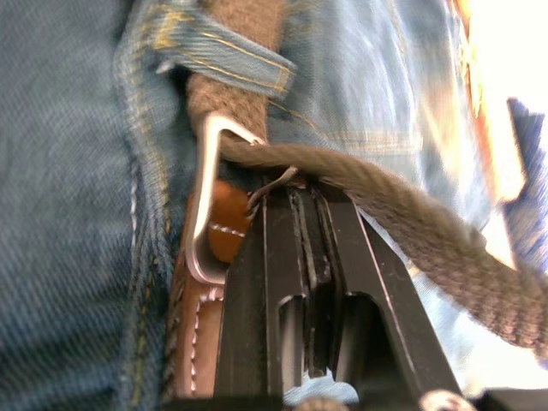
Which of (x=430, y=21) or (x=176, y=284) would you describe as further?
(x=430, y=21)

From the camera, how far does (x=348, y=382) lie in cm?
6.8

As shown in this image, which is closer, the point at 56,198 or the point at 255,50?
the point at 56,198

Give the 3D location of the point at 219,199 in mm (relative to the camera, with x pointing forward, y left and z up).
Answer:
(84, 14, 1)

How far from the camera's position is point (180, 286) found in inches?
3.12

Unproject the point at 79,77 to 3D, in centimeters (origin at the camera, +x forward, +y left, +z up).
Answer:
(7.9, 4.6, 3.0)

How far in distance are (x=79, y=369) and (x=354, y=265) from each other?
6.1cm

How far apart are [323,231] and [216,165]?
33 millimetres

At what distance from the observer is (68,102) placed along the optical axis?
3.02 inches

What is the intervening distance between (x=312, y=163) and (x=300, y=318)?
0.124ft

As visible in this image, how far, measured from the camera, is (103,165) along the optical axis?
79 millimetres

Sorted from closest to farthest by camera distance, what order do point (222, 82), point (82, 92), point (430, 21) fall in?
point (82, 92) < point (222, 82) < point (430, 21)

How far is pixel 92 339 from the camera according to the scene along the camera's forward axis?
72mm

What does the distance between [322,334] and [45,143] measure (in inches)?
2.77

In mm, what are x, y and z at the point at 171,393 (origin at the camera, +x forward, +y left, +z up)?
(73, 23, -42)

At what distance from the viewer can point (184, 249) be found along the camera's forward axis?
3.21 inches

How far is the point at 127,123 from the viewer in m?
0.085

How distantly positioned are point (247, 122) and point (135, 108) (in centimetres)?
3.1

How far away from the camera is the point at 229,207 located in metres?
0.085

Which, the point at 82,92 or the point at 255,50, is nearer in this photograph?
the point at 82,92

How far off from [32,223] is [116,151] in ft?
0.081

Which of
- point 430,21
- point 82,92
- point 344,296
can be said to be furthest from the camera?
point 430,21

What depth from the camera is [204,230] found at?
79 millimetres
